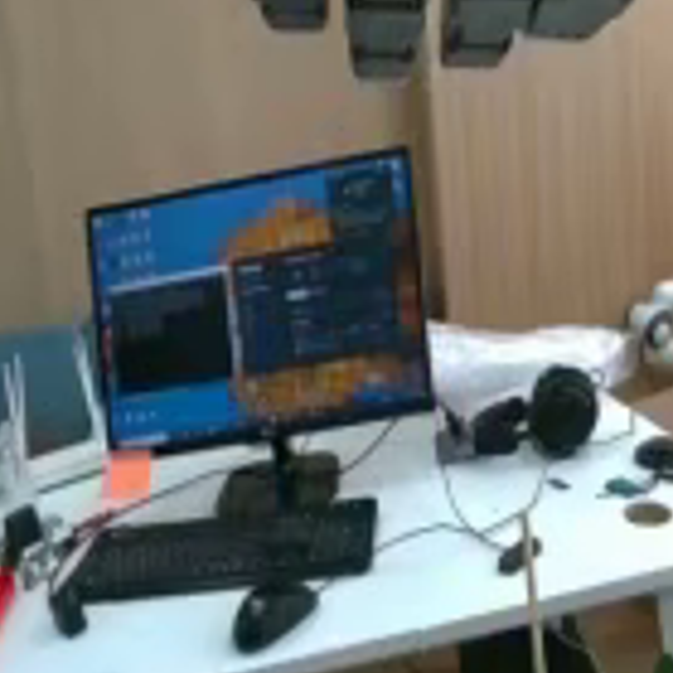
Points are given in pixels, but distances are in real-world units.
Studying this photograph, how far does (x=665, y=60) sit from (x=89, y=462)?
2.389 metres

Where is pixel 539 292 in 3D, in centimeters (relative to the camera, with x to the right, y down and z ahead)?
(81.6, -13.2, 264.3)

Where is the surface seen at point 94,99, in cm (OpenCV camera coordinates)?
(-94.4, -69.9, 259.2)

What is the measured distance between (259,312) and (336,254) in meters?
0.145

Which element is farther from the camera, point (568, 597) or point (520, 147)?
point (520, 147)

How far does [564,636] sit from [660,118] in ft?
6.631

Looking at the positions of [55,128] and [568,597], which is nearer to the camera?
[568,597]

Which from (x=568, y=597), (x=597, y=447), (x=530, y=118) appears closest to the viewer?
(x=568, y=597)

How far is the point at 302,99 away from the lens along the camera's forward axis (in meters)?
2.639

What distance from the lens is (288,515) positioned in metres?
0.996

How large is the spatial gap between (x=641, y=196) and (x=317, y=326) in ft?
6.708

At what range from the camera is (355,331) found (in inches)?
42.16

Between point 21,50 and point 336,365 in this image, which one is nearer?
point 336,365

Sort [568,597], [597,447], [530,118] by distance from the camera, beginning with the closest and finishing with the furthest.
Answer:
[568,597], [597,447], [530,118]

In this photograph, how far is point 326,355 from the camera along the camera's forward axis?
1077 mm

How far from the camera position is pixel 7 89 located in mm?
2573

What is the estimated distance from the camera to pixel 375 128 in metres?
2.678

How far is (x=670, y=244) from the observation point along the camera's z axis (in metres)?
2.676

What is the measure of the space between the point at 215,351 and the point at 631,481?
65.4 cm

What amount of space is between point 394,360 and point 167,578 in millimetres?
420

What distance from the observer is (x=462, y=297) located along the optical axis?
2623 millimetres

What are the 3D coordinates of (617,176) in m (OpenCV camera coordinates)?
(1.122, -0.481, 2.610)

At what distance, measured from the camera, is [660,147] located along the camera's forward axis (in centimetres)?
261.5
